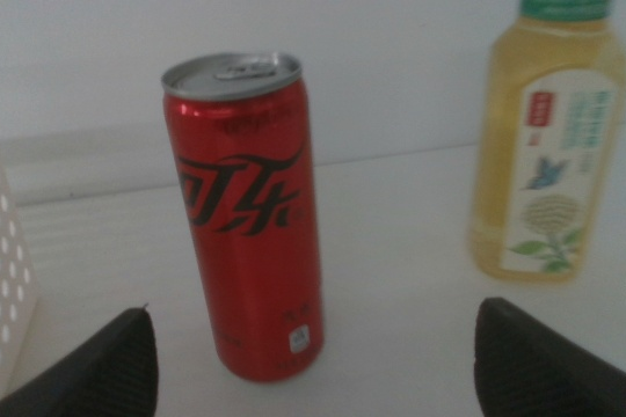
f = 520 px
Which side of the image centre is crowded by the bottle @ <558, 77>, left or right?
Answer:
Right.
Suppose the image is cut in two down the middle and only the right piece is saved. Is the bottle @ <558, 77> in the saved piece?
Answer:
Yes.
